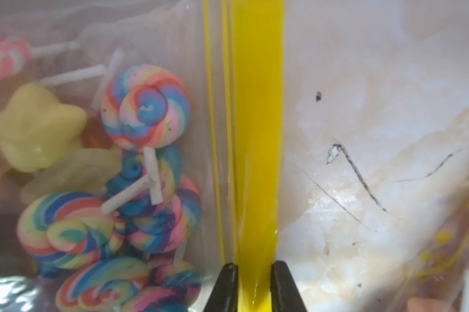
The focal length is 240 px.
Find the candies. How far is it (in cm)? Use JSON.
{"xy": [144, 112], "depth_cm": 7.4}
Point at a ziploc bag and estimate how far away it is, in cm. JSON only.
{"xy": [66, 160], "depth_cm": 7.2}
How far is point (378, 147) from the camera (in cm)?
8.9
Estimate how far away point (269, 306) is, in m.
0.092
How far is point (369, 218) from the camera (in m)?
0.097
